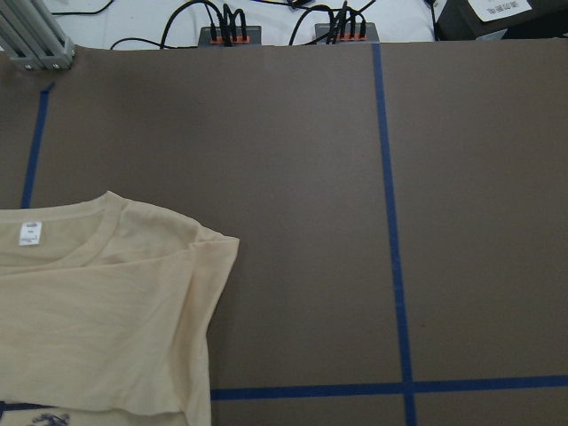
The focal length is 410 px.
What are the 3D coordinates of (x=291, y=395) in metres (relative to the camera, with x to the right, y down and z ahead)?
(0.006, 0.173, 0.387)

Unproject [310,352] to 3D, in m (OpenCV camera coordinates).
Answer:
(0.024, 0.137, 0.399)

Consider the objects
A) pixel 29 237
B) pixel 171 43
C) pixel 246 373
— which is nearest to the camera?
pixel 246 373

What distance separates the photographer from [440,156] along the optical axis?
18.23 inches

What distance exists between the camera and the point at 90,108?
481 mm

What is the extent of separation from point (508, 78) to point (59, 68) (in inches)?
21.32

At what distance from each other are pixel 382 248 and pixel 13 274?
38.2cm

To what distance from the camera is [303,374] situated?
15.47 inches

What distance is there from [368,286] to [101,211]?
0.294 m

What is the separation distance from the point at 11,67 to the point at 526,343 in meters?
0.653

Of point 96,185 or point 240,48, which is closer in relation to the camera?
point 96,185

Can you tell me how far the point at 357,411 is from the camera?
384mm

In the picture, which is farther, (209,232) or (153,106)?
(153,106)

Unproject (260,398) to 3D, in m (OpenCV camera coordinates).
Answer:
(-0.023, 0.176, 0.387)

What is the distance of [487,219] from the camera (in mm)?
441

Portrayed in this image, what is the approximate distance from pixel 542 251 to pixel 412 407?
21.3 cm

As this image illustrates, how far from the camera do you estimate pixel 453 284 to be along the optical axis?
0.420 metres

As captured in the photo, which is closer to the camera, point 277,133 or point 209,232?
point 209,232

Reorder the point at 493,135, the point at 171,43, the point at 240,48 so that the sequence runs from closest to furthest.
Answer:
1. the point at 493,135
2. the point at 240,48
3. the point at 171,43

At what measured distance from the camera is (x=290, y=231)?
0.436 meters

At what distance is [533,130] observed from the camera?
18.65 inches

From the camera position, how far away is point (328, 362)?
0.397 meters

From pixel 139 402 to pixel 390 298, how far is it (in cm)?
26.0
